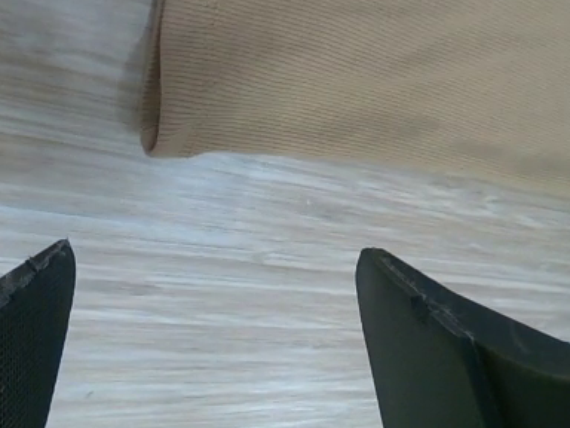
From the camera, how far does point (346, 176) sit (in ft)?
0.735

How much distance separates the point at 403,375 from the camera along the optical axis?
117 mm

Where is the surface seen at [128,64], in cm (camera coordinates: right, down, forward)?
(-4.6, -4.4, 16.7)

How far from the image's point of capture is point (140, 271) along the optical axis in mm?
200

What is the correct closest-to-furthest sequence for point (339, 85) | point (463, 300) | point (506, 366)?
1. point (506, 366)
2. point (463, 300)
3. point (339, 85)

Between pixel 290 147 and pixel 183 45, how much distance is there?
55 mm

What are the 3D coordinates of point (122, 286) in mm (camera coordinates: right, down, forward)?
(-56, 25, 199)

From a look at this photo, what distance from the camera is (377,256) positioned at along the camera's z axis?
0.136 metres

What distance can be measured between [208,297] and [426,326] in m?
0.128

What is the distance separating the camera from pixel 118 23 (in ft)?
0.527

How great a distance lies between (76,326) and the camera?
19.8 centimetres

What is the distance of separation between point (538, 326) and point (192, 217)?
0.733 ft

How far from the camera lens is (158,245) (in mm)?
199

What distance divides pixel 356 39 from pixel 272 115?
0.129ft

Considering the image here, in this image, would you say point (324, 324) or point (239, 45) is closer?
point (239, 45)

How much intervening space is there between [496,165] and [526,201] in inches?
1.28

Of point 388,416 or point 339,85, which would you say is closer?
point 388,416

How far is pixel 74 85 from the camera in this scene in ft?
0.533

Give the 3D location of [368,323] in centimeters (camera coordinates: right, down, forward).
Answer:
(2.0, 2.6, 14.1)

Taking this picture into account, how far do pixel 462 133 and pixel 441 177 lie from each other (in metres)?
0.020

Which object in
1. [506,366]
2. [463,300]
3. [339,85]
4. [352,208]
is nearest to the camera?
[506,366]

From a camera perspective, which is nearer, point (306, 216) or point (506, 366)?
point (506, 366)

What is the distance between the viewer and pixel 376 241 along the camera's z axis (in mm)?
247
